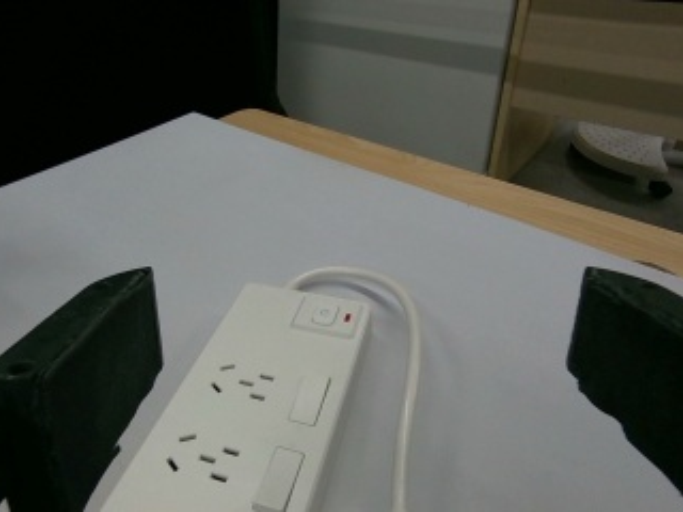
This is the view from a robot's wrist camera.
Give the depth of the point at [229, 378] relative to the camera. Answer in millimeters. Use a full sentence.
From the lens, the point at [229, 378] is about 244 millimeters away.
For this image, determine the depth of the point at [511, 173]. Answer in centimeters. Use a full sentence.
The point at [511, 173] is at a depth of 171.6 centimeters.
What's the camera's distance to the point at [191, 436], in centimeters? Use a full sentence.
The estimated depth of the point at [191, 436] from the camera is 21.8 centimeters.
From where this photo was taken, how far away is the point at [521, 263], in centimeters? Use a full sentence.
The range from the camera to the point at [521, 263] is 35.6 centimeters.
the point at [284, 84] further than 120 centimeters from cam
yes
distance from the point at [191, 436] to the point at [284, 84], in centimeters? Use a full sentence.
From the point at [191, 436] to the point at [284, 84] it is 176.5 centimeters.
